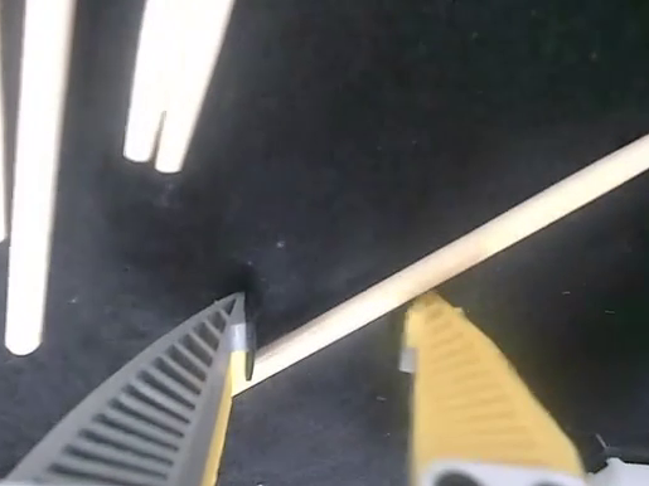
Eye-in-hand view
Give the depth of the spot at (445, 144) relative to the camera. In cm, please. A rough figure will do.
Answer: 10
Give the depth of the spot at (294, 482) relative to the camera. In cm, please. A rough figure will do.
Answer: 14
Give the depth of the spot at (126, 258) relative to the camera. In cm, please. A rough figure will do.
Answer: 11
Give the depth of the spot at (248, 189) relative to the camera. In cm, please. A rough figure will do.
Answer: 11
Give the depth of the spot at (146, 58) relative to the camera. In cm, please. A rough figure will do.
Answer: 9
Give the depth of the spot at (361, 351) relative to the camera. In cm, please. A rough figure will do.
Answer: 13
How long would a straight line from the spot at (126, 258) to the spot at (361, 351) be? In cm, please. A rough figure will do.
Answer: 5
How far would I have to move to get from the spot at (294, 482) to the spot at (146, 58) in a straight line? In cm, please. A rough figure will do.
Answer: 11
